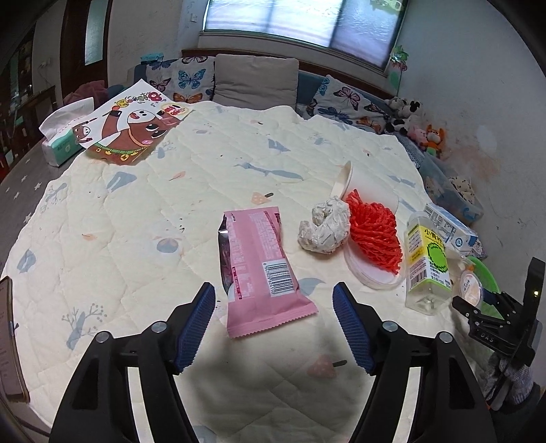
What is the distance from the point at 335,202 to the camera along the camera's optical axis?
0.21 m

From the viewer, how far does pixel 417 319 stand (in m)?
0.19

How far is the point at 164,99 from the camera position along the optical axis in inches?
15.20

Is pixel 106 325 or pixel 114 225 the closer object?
pixel 106 325

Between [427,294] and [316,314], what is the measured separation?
0.13m

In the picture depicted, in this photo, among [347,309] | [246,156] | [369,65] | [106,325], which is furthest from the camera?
[369,65]

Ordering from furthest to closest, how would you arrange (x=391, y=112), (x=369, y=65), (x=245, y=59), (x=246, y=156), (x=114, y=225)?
(x=369, y=65) → (x=391, y=112) → (x=245, y=59) → (x=246, y=156) → (x=114, y=225)

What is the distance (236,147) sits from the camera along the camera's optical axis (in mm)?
339

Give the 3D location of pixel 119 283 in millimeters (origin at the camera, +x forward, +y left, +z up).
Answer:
(159, 147, -50)

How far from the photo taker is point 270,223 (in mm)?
201

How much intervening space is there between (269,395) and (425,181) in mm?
1241

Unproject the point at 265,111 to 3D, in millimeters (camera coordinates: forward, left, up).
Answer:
(483, 18, 314)

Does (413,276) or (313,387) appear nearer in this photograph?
(313,387)

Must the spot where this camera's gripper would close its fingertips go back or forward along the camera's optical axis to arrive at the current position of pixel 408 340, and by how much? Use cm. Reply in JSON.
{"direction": "back", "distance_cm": 6.9}

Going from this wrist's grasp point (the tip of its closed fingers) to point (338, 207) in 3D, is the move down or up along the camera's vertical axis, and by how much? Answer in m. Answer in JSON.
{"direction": "up", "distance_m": 0.060}

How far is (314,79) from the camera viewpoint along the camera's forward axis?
4.019 ft

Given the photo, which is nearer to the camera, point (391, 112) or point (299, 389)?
point (299, 389)

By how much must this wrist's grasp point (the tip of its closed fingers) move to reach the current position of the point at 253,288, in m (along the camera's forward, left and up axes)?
(0.029, 0.015, -0.010)

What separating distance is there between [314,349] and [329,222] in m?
0.12

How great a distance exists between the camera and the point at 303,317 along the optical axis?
17.8 cm

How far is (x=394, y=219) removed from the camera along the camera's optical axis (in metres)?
0.20

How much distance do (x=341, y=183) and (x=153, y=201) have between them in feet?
0.85

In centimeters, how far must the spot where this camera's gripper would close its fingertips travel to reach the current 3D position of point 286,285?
4.0

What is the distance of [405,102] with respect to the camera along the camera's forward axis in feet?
4.00

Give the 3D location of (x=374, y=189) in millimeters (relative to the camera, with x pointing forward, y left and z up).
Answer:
(239, -129, 53)

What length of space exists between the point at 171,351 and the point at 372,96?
188.3 centimetres

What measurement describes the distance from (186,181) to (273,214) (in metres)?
0.14
